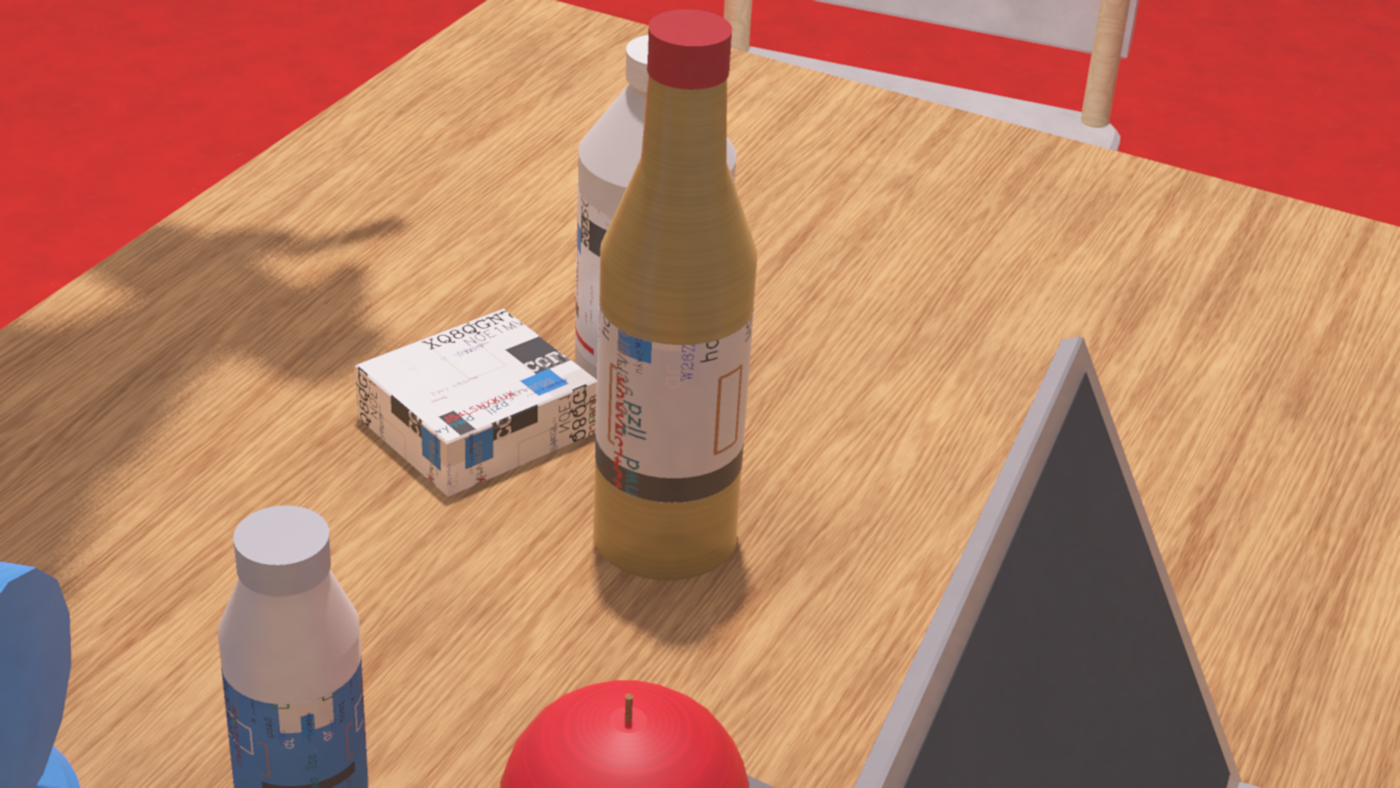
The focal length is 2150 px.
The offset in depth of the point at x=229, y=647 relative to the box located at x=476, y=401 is -8.9 in.
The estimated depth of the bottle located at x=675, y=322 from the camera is 31.6 in.
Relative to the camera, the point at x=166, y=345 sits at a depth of 39.1 in.
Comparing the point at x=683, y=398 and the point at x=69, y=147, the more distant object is the point at x=69, y=147.
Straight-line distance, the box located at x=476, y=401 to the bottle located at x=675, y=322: 5.9 in.
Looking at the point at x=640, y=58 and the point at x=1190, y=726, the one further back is the point at x=640, y=58.
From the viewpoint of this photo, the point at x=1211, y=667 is 33.3 in away.
